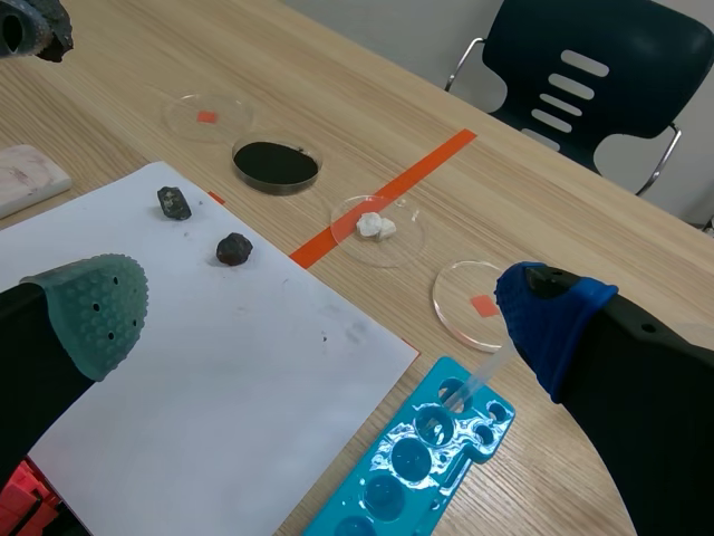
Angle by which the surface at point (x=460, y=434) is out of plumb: 85°
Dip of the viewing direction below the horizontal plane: 49°
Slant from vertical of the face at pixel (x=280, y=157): 89°
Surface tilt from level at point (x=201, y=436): 0°
